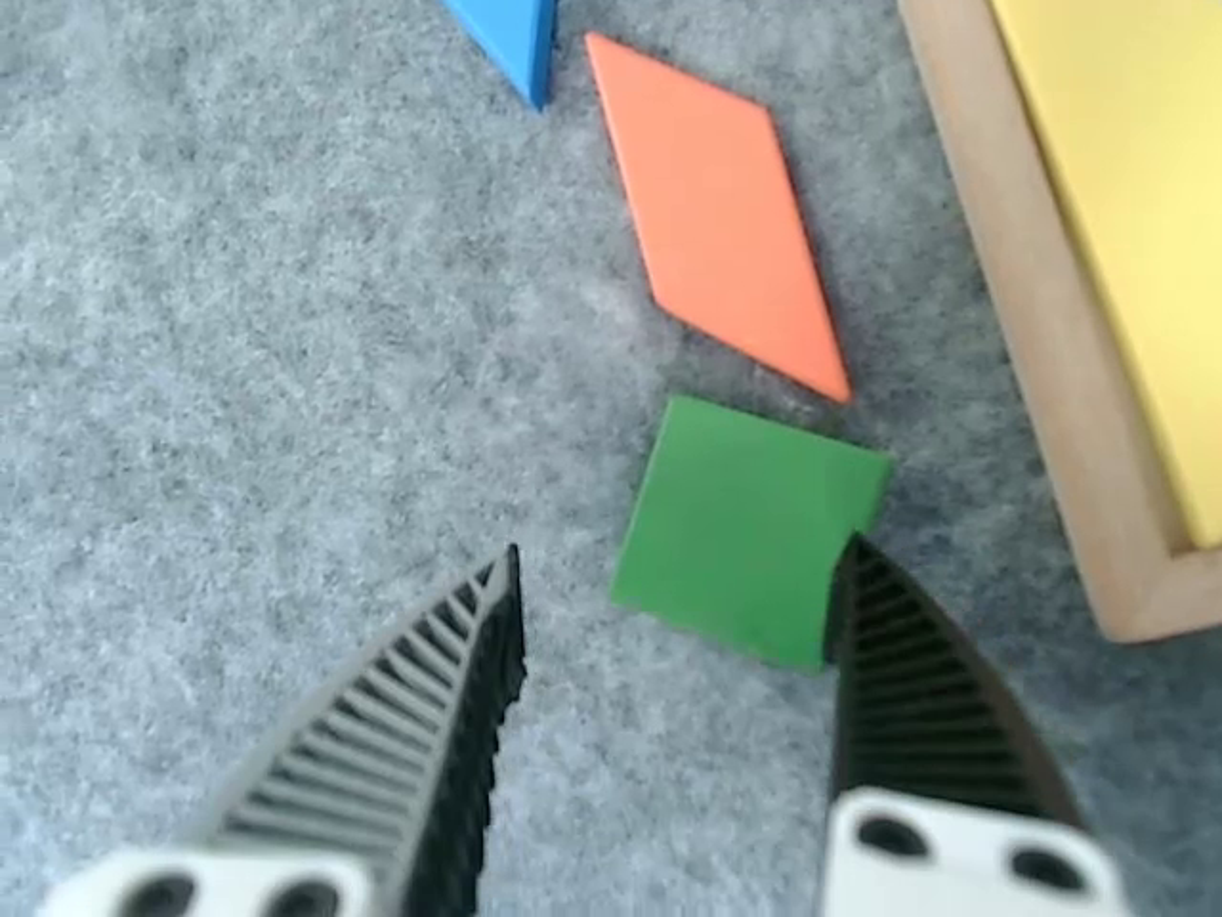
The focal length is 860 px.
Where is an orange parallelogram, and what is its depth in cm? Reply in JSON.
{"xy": [697, 148], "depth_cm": 13.9}
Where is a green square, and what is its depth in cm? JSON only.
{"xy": [753, 505], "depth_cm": 13.4}
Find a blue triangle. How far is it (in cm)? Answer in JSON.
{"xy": [510, 29], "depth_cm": 14.9}
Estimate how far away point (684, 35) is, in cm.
14.9
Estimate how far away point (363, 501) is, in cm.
16.3
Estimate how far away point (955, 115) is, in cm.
12.9
